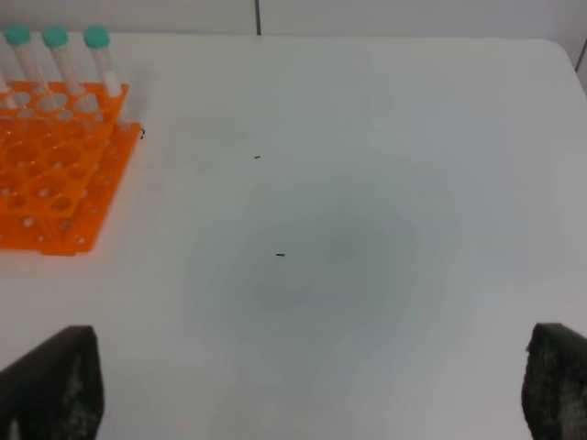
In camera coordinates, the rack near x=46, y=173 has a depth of 46.0 cm.
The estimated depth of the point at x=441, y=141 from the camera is 56.6 cm.
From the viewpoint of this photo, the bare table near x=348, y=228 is 48.9 cm away.
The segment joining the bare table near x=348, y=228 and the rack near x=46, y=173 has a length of 25.5 cm.
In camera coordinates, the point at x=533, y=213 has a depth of 50.4 cm.
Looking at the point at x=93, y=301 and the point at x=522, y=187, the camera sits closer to the point at x=93, y=301.
